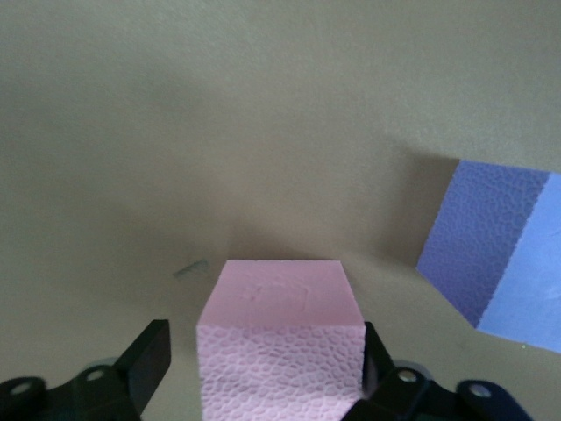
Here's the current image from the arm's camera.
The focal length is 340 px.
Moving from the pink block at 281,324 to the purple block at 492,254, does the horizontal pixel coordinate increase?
yes
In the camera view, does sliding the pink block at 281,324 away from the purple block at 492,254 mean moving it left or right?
left
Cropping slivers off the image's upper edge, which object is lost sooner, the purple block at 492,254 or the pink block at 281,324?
the purple block
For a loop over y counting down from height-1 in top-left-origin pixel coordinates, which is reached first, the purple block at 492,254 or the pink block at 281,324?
the pink block
